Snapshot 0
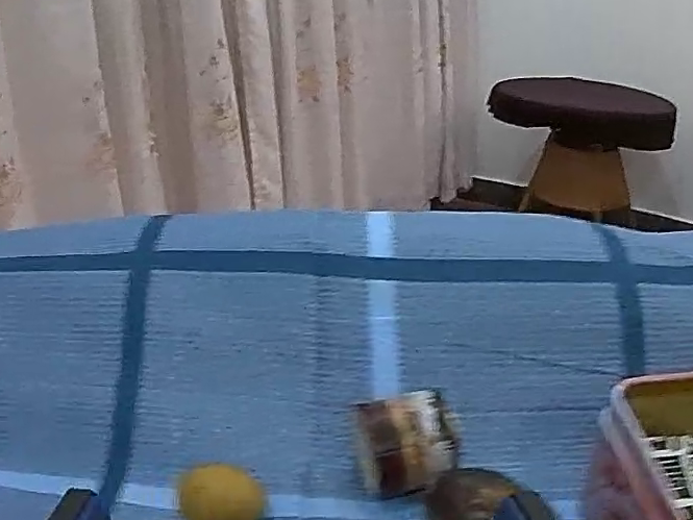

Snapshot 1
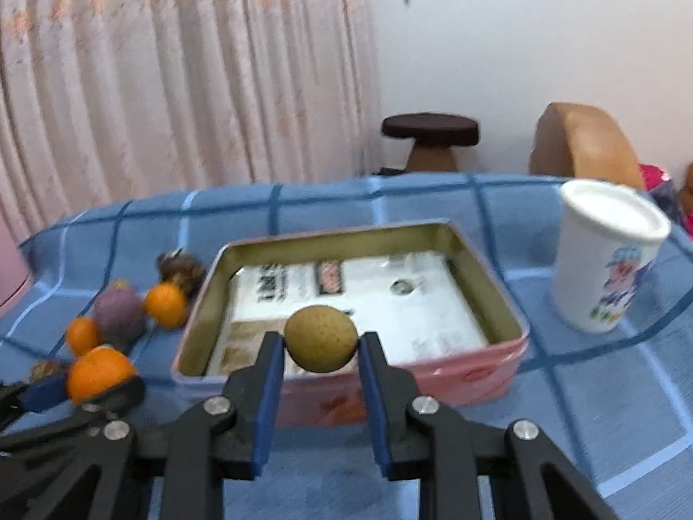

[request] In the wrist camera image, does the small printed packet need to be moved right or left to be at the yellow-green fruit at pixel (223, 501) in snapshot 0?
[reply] left
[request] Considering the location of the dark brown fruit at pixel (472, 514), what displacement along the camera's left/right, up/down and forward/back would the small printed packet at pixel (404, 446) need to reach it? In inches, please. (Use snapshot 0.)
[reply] right by 0.6, down by 0.6 and back by 1.2
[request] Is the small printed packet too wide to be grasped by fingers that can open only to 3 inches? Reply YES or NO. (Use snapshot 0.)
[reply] NO
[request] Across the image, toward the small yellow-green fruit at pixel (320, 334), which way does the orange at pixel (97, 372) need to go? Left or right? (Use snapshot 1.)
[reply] right
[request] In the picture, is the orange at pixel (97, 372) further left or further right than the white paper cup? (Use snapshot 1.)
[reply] left
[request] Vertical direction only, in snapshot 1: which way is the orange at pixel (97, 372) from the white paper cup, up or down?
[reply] down
